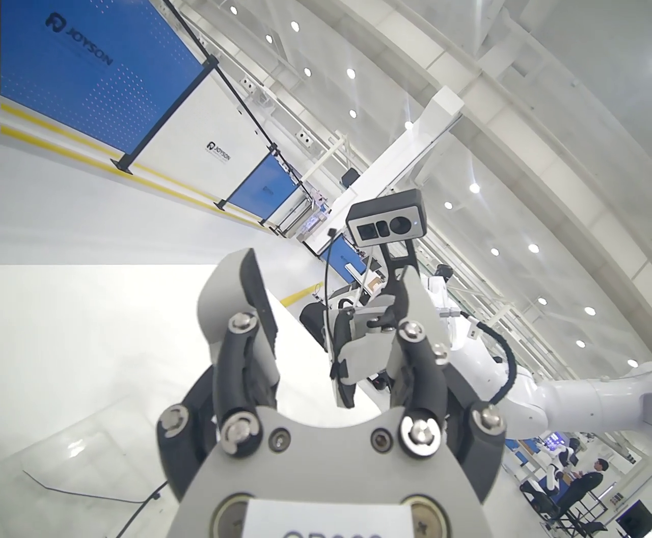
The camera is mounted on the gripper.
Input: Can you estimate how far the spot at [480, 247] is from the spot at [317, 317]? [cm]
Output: 548.9 cm.
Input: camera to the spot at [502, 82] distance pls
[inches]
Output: 132.7 in.
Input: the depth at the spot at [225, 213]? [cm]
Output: 326.2 cm.
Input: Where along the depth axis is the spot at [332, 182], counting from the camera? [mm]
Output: 5483 mm.
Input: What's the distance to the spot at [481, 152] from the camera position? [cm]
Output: 419.2 cm.
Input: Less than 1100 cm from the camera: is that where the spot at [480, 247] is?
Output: Yes.
